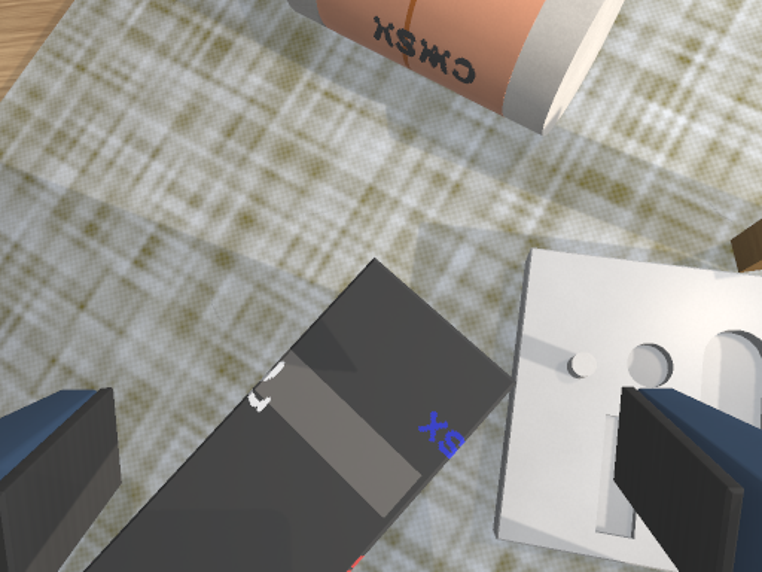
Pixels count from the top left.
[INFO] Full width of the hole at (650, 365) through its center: 1.4 centimetres
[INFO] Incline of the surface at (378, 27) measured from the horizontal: 75 degrees
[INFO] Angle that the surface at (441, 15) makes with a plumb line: 42 degrees
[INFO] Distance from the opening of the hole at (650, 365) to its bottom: 0.5 centimetres
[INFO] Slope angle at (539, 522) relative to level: 0 degrees
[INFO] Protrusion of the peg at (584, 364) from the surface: 0.9 centimetres
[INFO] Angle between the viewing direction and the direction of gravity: 14 degrees
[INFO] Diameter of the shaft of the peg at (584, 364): 0.7 centimetres
